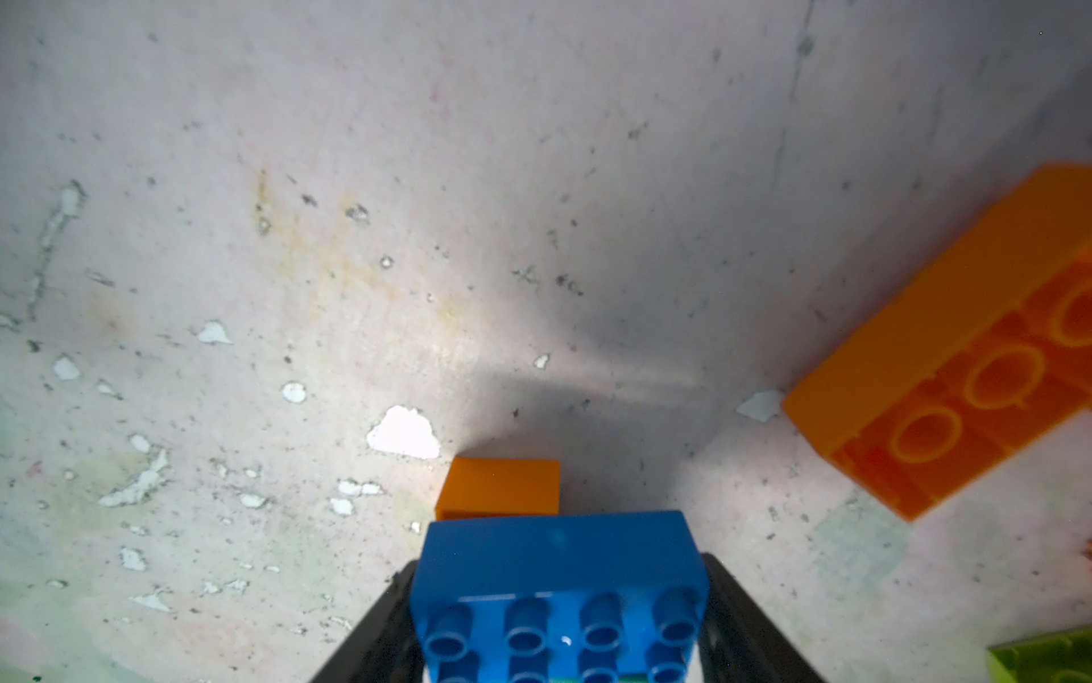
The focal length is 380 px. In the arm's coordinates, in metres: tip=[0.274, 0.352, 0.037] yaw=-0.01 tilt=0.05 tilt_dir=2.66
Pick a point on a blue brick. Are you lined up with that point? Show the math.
Blue brick: at (555, 555)
Going straight down, the gripper lands at: (553, 572)
Error right in the picture ≈ 0.001 m
Error up in the picture ≈ 0.014 m
Picture right, in the arm's axes = (cos(yaw), sin(yaw)) = (cos(-0.01), sin(-0.01)) = (1.000, -0.010)
Picture up, in the arm's axes = (-sin(yaw), cos(yaw)) = (0.010, 1.000)
Move = error right × picture right + error up × picture up = 0.001 × (1.000, -0.010) + 0.014 × (0.010, 1.000) = (0.001, 0.014) m
Goal = tip + move = (0.274, 0.352) + (0.001, 0.014) = (0.275, 0.366) m
Length of the move = √(0.001² + 0.014²) = 0.014 m
Lined up (within 0.02 m)? 0.014 < 0.02, so yes
